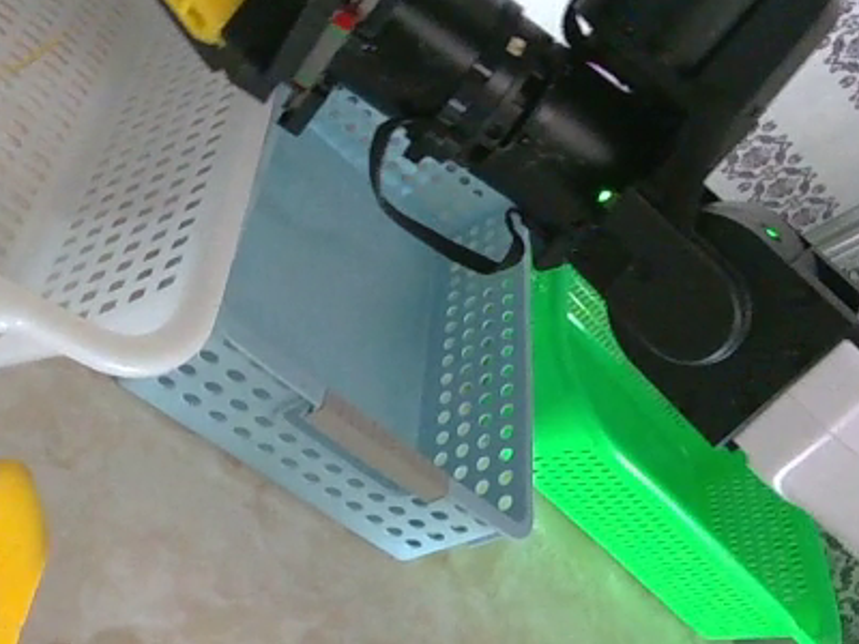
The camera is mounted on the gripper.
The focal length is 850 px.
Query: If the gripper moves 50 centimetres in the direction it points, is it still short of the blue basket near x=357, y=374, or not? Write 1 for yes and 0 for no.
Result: 0
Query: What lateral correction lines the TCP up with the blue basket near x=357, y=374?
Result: Left: 6.2 centimetres
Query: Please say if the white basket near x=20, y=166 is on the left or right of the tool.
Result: Left
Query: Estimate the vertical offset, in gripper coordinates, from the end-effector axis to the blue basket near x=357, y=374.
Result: Down: 24.2 centimetres
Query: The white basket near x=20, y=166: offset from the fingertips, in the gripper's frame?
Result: Left: 20.1 centimetres, down: 8.2 centimetres, forward: 27.9 centimetres
